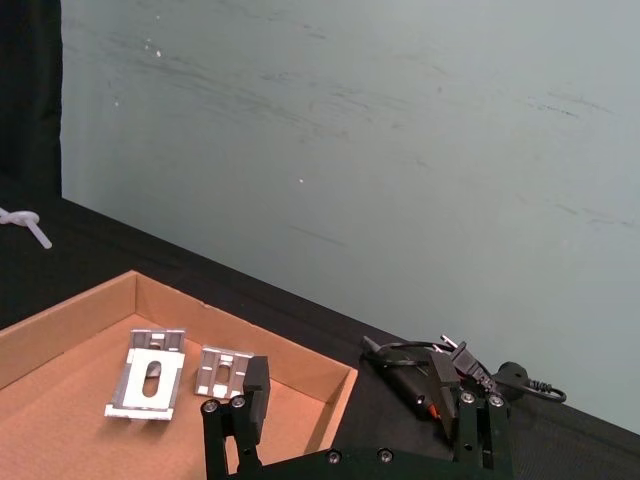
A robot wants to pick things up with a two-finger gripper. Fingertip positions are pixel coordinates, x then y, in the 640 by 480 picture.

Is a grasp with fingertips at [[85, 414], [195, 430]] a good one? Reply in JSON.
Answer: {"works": true}

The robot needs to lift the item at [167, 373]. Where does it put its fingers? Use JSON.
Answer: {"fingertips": [[101, 445], [187, 355]]}

